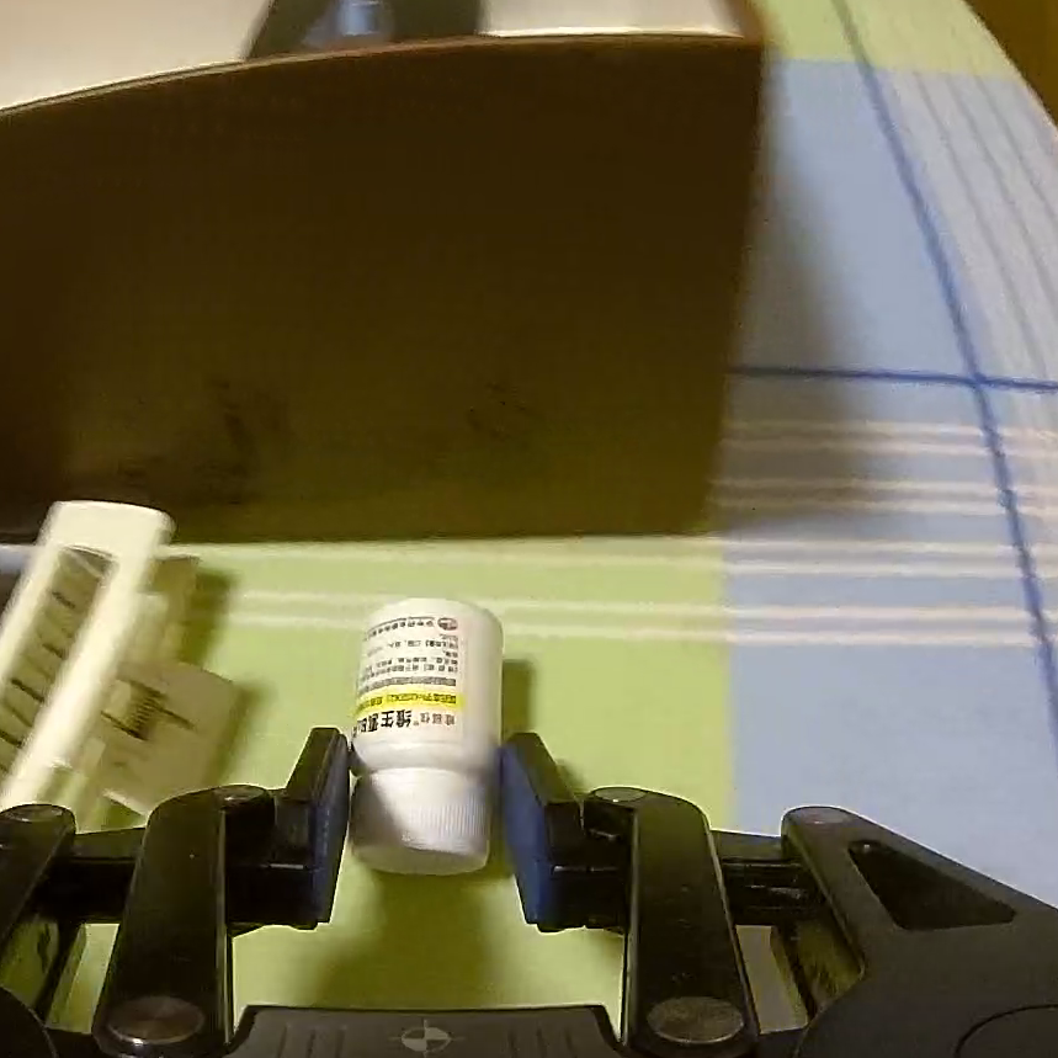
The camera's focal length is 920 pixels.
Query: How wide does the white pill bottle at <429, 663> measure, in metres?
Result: It measures about 0.022 metres.
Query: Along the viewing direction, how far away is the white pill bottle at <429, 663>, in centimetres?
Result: Approximately 13.9 centimetres.
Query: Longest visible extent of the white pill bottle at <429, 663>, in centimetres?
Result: Estimated 4.2 centimetres.
